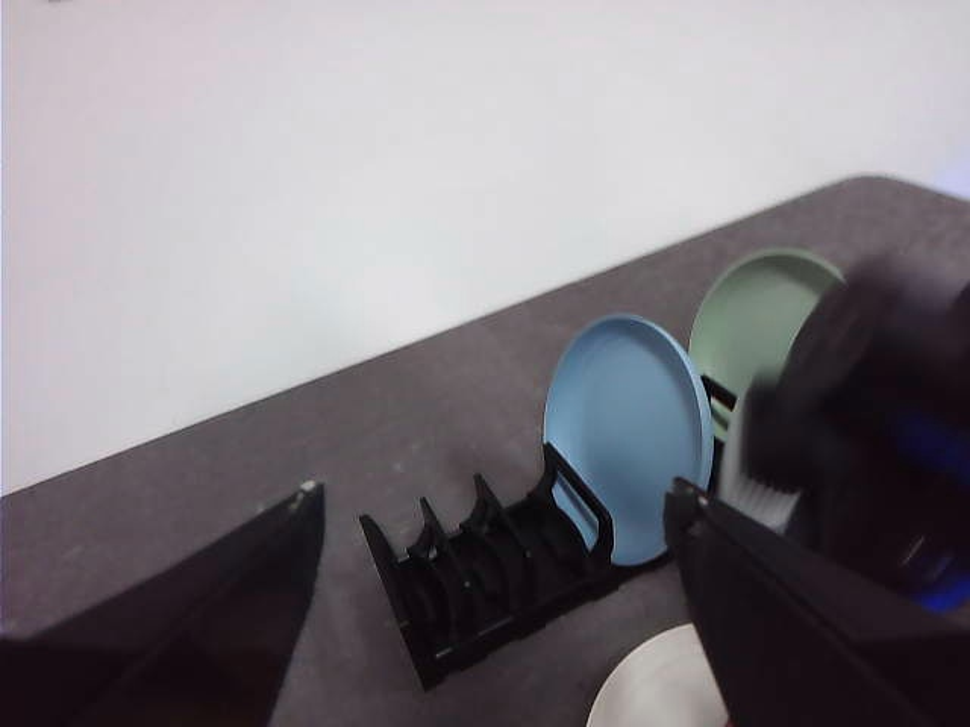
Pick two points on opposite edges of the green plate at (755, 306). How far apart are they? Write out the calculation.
True size ≈ 13.4 cm
Edge pixels: (711, 377), (799, 250)
Size in pixels = √((799 − 711)² + (377 − 250)²) = 155 px
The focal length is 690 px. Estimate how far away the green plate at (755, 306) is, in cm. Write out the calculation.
Distance from the camera = focal length × true size / size in pixels = 690 × 13.4 / 155 = 59.7 cm
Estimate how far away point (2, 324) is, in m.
0.713
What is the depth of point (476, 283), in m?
0.923
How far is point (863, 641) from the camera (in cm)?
7.6
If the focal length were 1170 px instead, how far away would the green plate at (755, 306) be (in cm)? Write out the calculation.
Distance from the camera = focal length × true size / size in pixels = 1170 × 13.4 / 155 = 101.1 cm
